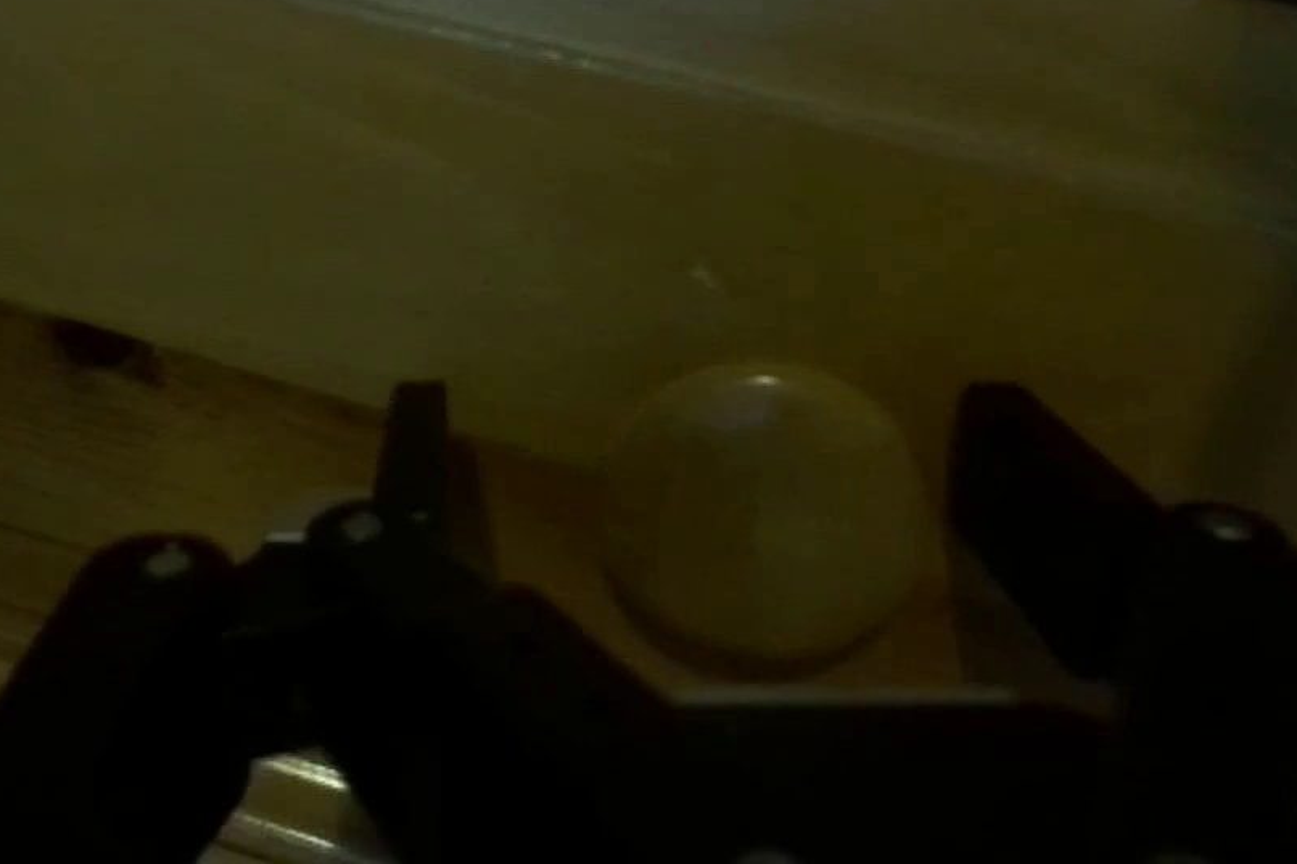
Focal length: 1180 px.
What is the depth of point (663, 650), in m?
0.182
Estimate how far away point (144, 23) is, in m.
0.164
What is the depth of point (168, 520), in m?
0.194
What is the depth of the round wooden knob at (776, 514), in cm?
16.9
